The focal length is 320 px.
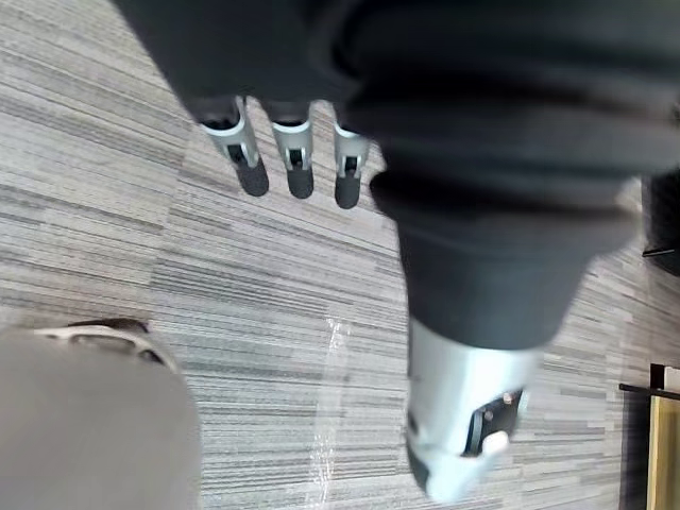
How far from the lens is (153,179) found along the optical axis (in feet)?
1.674

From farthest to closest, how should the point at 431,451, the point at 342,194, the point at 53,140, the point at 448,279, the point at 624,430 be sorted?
1. the point at 624,430
2. the point at 53,140
3. the point at 342,194
4. the point at 431,451
5. the point at 448,279

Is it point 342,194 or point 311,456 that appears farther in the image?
point 311,456

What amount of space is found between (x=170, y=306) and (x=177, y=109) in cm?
32.8

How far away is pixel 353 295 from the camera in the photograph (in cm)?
64.5

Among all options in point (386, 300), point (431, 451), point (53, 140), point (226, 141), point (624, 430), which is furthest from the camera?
point (624, 430)

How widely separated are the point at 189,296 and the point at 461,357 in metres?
0.518

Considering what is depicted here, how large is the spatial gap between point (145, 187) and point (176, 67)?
51.5 centimetres

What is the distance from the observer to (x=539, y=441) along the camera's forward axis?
842mm

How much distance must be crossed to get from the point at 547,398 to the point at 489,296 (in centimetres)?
101.2

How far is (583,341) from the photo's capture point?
3.119ft

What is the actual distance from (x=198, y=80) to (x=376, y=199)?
54mm

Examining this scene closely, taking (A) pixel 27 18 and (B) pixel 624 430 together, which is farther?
(B) pixel 624 430

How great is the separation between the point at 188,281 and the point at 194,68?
497 millimetres

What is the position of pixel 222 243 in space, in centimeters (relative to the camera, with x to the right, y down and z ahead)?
(-21.4, -3.6, 54.5)

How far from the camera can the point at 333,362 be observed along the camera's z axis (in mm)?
609

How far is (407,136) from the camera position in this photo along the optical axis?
2.12 inches

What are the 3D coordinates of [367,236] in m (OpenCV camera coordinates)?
(0.039, -0.060, 0.676)

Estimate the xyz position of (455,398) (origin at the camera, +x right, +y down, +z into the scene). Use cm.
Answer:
(2.8, 3.5, 8.3)

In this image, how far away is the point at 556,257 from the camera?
0.060m

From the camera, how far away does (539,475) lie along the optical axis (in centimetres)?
83.2

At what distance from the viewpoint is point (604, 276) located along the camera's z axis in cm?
103.2

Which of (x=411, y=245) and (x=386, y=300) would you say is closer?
(x=411, y=245)
